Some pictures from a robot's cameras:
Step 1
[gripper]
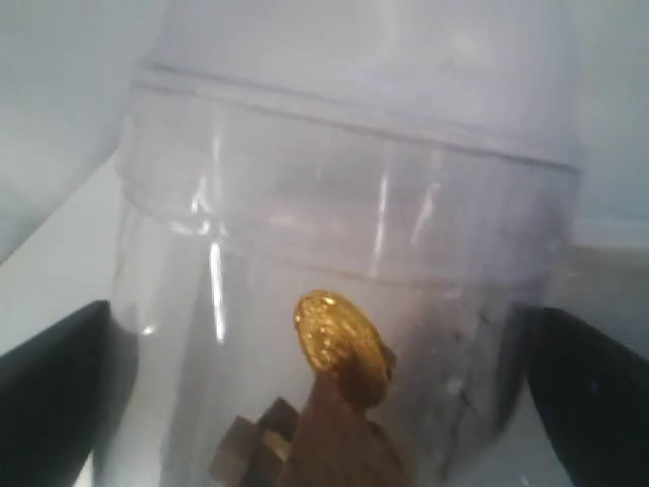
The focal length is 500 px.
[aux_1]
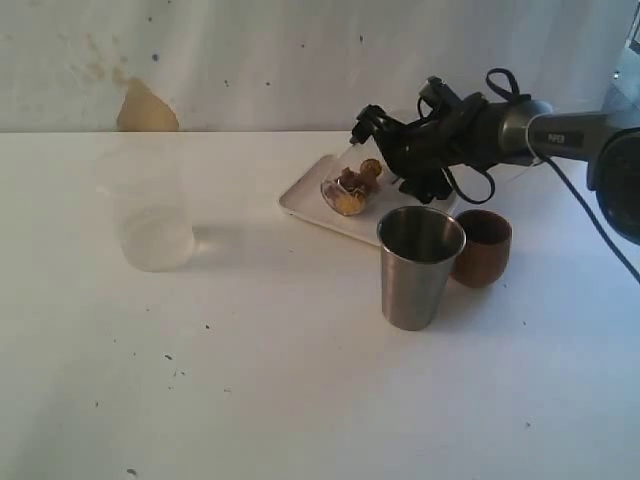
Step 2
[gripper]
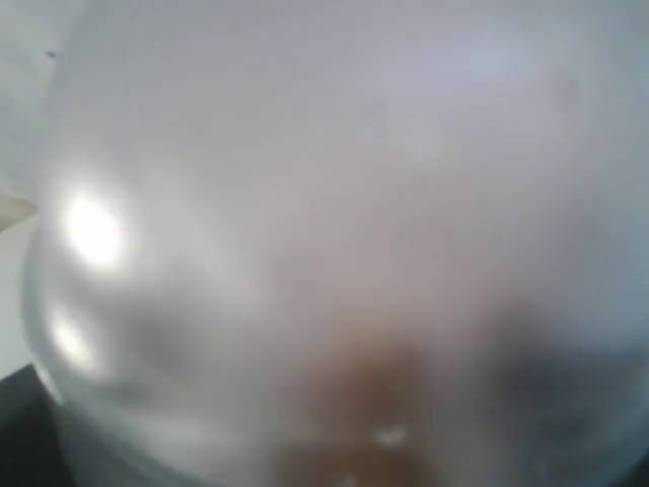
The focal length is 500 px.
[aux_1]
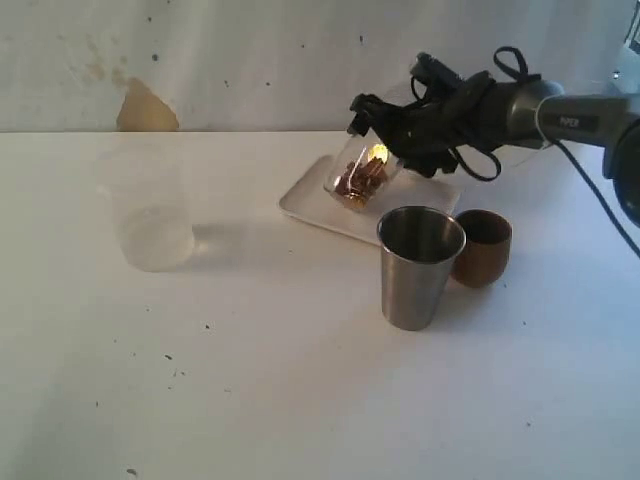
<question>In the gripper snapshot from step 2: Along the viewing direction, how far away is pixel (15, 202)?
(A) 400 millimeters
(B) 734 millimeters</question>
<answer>(A) 400 millimeters</answer>
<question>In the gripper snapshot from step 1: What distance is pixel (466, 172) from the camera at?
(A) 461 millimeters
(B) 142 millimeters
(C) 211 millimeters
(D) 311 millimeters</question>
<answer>(B) 142 millimeters</answer>
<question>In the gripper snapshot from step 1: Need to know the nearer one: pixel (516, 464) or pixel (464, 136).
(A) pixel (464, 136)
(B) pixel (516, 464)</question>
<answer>(B) pixel (516, 464)</answer>
